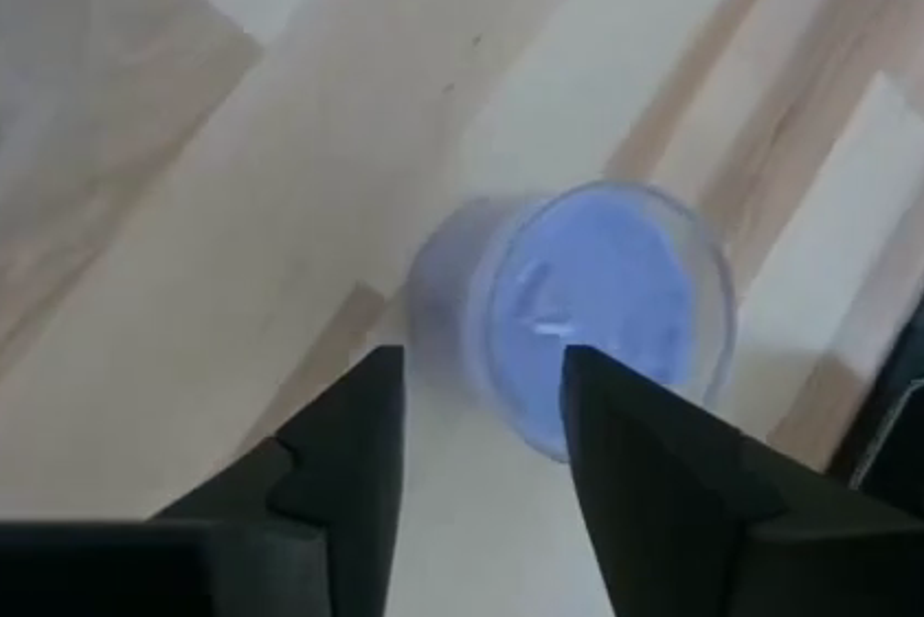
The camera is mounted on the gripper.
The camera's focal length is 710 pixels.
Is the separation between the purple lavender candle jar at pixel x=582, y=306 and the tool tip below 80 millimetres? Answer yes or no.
yes
